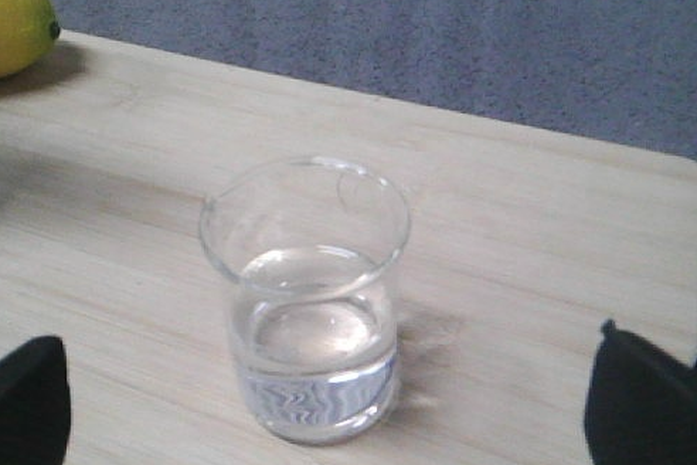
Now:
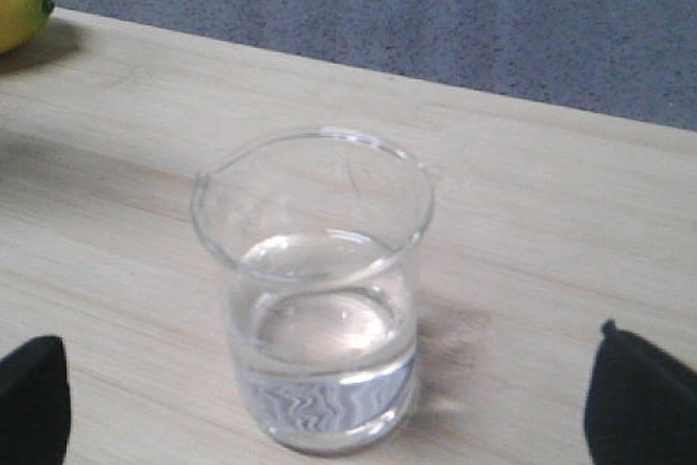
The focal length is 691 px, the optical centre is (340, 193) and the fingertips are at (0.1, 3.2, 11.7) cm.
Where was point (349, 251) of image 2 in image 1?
[338, 265]
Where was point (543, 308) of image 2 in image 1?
[512, 314]
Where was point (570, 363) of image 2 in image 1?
[534, 363]
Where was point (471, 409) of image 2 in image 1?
[445, 404]
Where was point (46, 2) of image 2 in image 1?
[53, 27]
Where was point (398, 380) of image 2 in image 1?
[380, 379]
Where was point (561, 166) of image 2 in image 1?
[532, 184]
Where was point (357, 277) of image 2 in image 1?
[345, 289]
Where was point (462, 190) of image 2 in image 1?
[441, 206]
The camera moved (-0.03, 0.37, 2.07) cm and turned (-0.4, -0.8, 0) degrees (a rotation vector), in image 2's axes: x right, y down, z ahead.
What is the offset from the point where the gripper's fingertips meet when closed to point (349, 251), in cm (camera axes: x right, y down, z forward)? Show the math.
Same point in image 1: (338, 265)
Lens distortion: small
With the camera's turn undone = (338, 265) rotated by (0.4, 0.8, 0) degrees = (348, 260)
Disparity in y = 260 - 251 = 9 px, too small to triangulate
Estimated depth: about 17.6 cm
Right of the camera = (x - centre x) * depth / focal length = (349 - 340) * 17.6 / 691 = 0.2 cm
Down from the camera = (y - centre y) * depth / focal length = (251 - 193) * 17.6 / 691 = 1.5 cm
Offset = (right, down, depth) - fingertips = (0.2, 1.5, 17.6) - (0.1, 3.2, 11.7) = (0.1, -1.7, 5.9) cm
Between the fingers? no
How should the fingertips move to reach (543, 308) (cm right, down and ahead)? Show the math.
Same point in image 1: (512, 314)
Lens distortion: small
With the camera's turn undone = (512, 314) rotated by (0.4, 0.8, 0) degrees = (522, 309)
Disparity in x = 522 - 543 = -21 px
Pixels from centre = 522 - 340 = 182 px
Depth = (focal length * move right - pixels from centre * move ahead) / disparity = (691 * (-0.03) - 182 * 2.07) / (-21) = (-20.73 - 376.74) / (-21) = -397.47 / (-21) = 18.9 cm
Right of the camera = (x - centre x) * depth / focal length = (543 - 340) * 18.9 / 691 = 5.6 cm
Down from the camera = (y - centre y) * depth / focal length = (308 - 193) * 18.9 / 691 = 3.1 cm
Offset = (right, down, depth) - fingertips = (5.6, 3.1, 18.9) - (0.1, 3.2, 11.7) = (5.5, -0.1, 7.2) cm
Between the fingers? no
